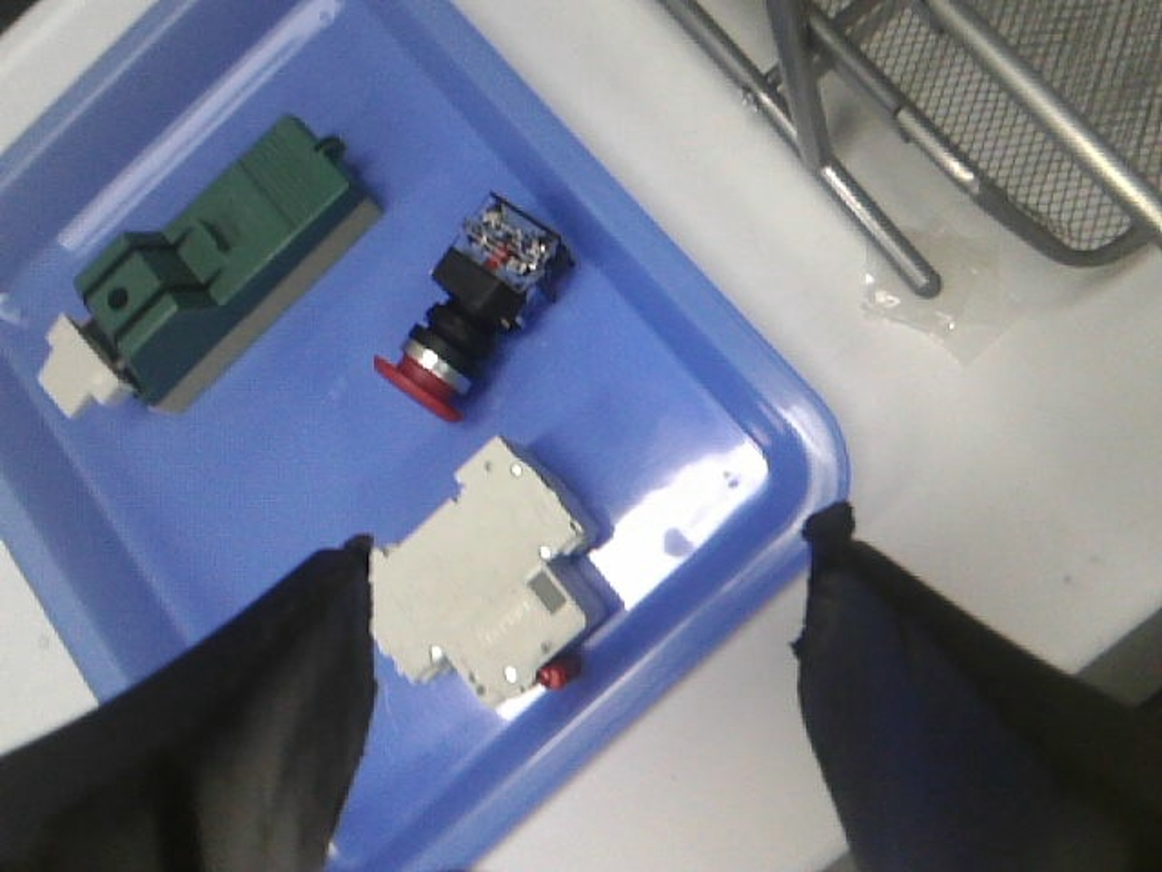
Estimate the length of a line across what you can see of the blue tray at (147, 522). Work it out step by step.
Actual size ~ 26.1 cm
Opposite edges: (78, 662), (603, 171)
Apparent size = sqrt((603 - 78)**2 + (662 - 171)**2) = 719 px
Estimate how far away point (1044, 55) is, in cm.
30.9
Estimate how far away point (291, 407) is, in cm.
35.7
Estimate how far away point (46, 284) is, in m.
0.393
